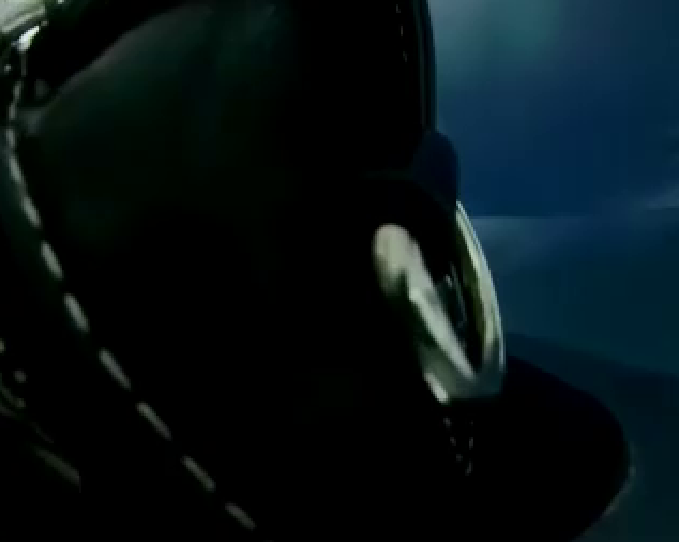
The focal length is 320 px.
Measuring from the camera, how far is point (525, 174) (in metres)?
0.26

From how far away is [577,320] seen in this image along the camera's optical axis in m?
0.24

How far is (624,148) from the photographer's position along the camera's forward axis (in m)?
0.19

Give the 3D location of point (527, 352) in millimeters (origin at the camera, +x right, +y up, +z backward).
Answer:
(150, -72, -254)

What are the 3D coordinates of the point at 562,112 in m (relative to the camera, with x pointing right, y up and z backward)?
(0.173, 0.108, -0.200)

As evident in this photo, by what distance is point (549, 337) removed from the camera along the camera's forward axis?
247 mm

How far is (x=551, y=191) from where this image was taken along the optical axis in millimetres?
260

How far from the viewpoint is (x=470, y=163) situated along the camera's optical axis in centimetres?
28.1

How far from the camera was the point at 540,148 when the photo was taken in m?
0.23

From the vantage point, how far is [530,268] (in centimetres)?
27.9

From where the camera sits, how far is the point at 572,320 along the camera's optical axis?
239 mm
